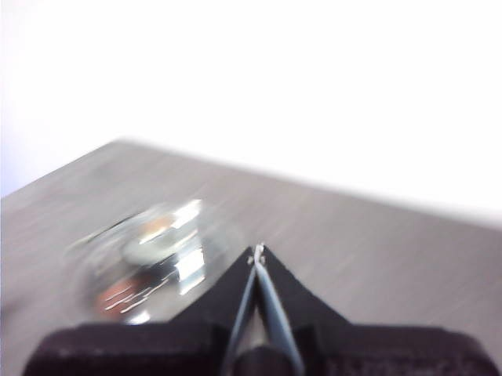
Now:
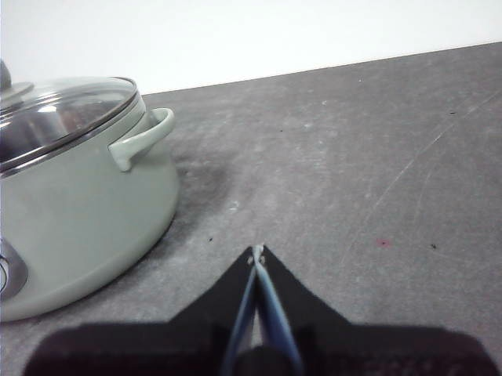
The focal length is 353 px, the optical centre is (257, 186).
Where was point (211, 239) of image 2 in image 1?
hidden
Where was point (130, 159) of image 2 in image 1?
hidden
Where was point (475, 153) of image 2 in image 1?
hidden
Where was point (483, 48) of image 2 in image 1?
out of view
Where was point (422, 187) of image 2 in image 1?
hidden
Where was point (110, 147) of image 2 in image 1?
hidden
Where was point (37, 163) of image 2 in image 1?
hidden
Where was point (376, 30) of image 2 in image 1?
[427, 177]
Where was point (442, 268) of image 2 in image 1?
out of view
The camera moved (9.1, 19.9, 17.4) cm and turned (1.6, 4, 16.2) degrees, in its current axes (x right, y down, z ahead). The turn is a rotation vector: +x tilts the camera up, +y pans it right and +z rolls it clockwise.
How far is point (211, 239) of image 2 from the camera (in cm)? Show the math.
Match in image 1: hidden, so can't triangulate
Depth ≈ 34.7 cm
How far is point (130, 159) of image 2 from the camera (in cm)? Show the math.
Match in image 1: hidden, so can't triangulate
Depth ≈ 28.4 cm
